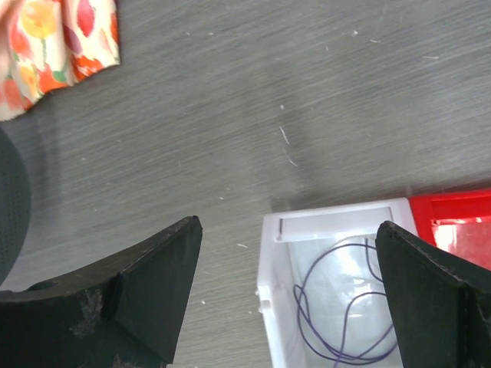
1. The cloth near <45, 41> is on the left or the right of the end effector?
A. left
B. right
A
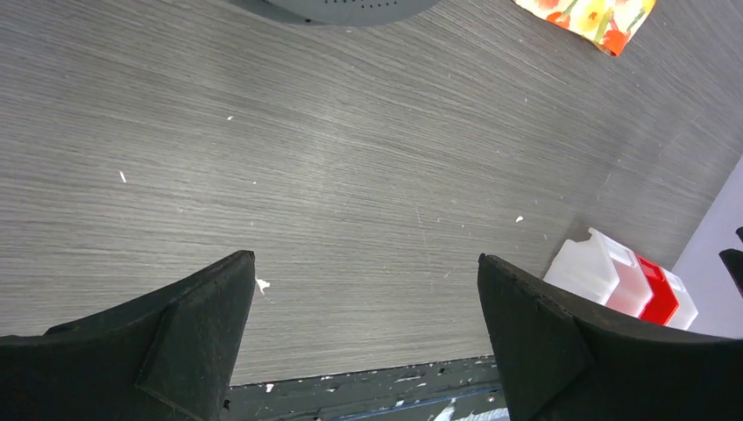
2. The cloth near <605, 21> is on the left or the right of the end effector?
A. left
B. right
B
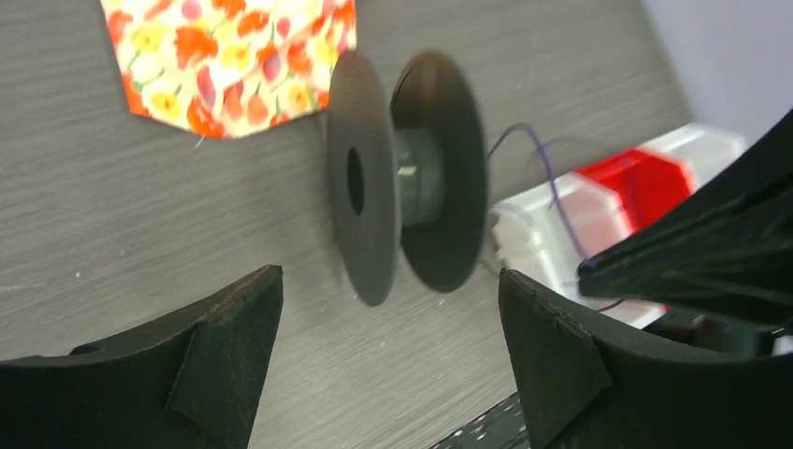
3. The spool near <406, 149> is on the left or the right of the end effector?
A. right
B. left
A
